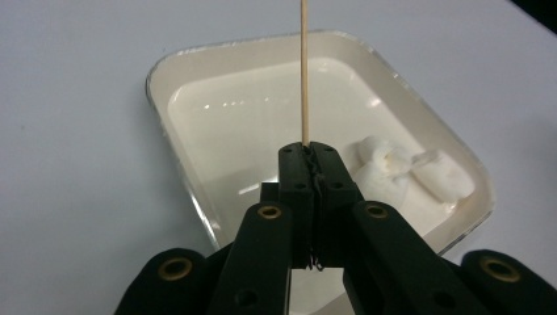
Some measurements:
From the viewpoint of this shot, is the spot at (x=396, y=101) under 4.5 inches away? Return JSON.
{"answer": false}
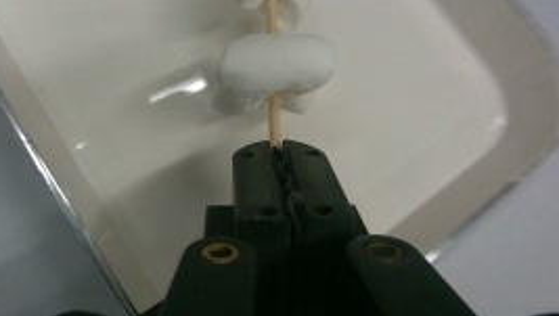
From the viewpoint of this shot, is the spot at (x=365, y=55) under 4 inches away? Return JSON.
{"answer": false}
